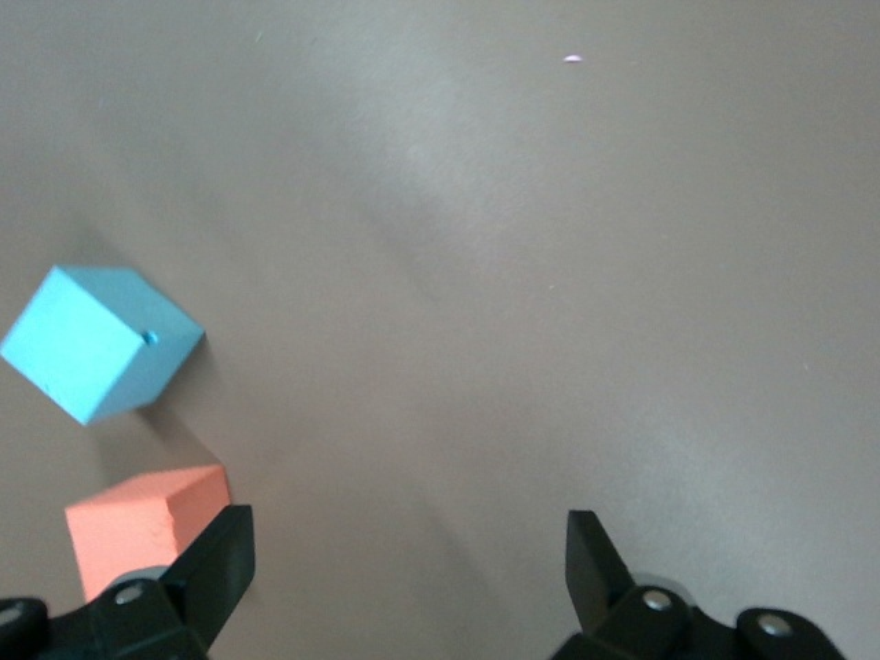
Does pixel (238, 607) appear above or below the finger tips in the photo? below
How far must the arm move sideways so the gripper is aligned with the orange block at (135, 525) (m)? left by 0.154 m
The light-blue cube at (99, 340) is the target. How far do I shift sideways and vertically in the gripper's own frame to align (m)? left by 0.169 m, up by 0.050 m
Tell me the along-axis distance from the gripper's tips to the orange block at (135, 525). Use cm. 11.3 cm
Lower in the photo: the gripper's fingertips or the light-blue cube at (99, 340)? the gripper's fingertips
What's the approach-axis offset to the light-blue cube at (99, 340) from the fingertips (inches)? 4.5 in
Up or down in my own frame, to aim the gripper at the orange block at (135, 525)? down
